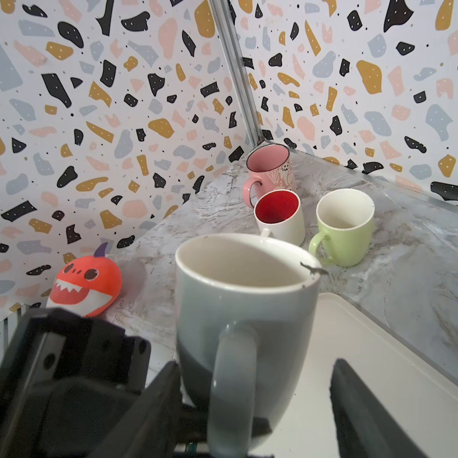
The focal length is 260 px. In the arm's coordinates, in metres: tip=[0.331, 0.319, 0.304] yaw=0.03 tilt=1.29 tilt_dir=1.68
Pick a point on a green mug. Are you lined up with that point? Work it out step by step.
Green mug: at (344, 210)
Spot straight below the gripper: (258, 374)
Gap right in the picture ≈ 0.094 m
Gap up in the picture ≈ 0.286 m
Picture right, in the arm's axes = (cos(yaw), sin(yaw)) = (cos(0.03), sin(0.03)) = (1.000, 0.030)
Picture up, in the arm's axes = (-sin(yaw), cos(yaw)) = (-0.030, 1.000)
Move = gap right × picture right + gap up × picture up = 0.094 × (1.000, 0.030) + 0.286 × (-0.030, 1.000) = (0.085, 0.289) m
New position = tip + move = (0.331, 0.319) + (0.085, 0.289) = (0.416, 0.608) m
Distance to move = √(0.085² + 0.289²) = 0.301 m
Lined up (within 0.02 m)? 0.301 ≥ 0.02, so no
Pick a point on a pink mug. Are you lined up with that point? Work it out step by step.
Pink mug: at (273, 175)
Spot straight below the gripper: (258, 374)
Gap right in the picture ≈ -0.013 m (measured parallel to the ground, though from here the point appears right of the landing spot)
Gap up in the picture ≈ 0.373 m
Picture right, in the arm's axes = (cos(yaw), sin(yaw)) = (cos(0.03), sin(0.03)) = (1.000, 0.030)
Picture up, in the arm's axes = (-sin(yaw), cos(yaw)) = (-0.030, 1.000)
Move = gap right × picture right + gap up × picture up = -0.013 × (1.000, 0.030) + 0.373 × (-0.030, 1.000) = (-0.024, 0.373) m
New position = tip + move = (0.331, 0.319) + (-0.024, 0.373) = (0.307, 0.692) m
Distance to move = √((-0.024)² + 0.373²) = 0.374 m
Lined up (within 0.02 m)? 0.374 ≥ 0.02, so no
